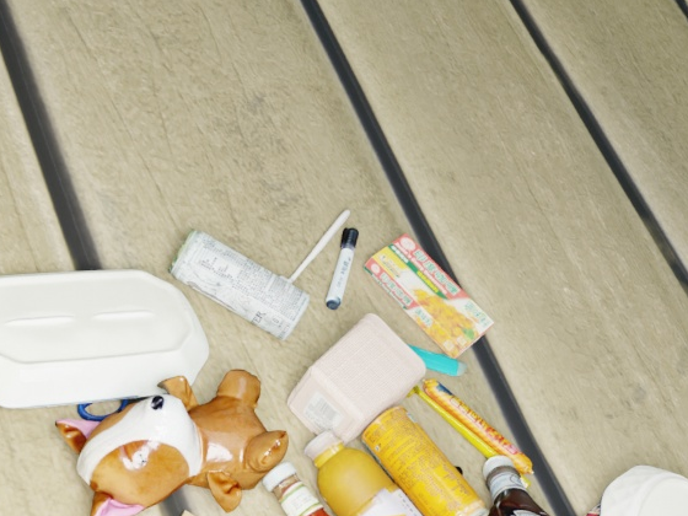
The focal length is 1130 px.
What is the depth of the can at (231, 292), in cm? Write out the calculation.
Opposite edges: (180, 248), (300, 319)
Physical size across the line of sight ≈ 15.0 cm
Apparent size = sqrt((300 - 180)^2 + (319 - 248)^2) = 139 px
Depth = focal length * physical size / apparent size = 1130 * 15.0 / 139 = 121.9 cm
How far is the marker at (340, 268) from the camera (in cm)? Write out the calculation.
Opposite edges: (352, 227), (331, 309)
Physical size across the line of sight ≈ 9.9 cm
Apparent size = sqrt((352 - 331)^2 + (309 - 227)^2) = 85 px
Depth = focal length * physical size / apparent size = 1130 * 9.9 / 85 = 131.6 cm
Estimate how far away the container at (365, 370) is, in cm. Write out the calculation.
Opposite edges: (307, 429), (403, 340)
Physical size across the line of sight ≈ 13.8 cm
Apparent size = sqrt((403 - 307)^2 + (429 - 340)^2) = 131 px
Depth = focal length * physical size / apparent size = 1130 * 13.8 / 131 = 119.0 cm
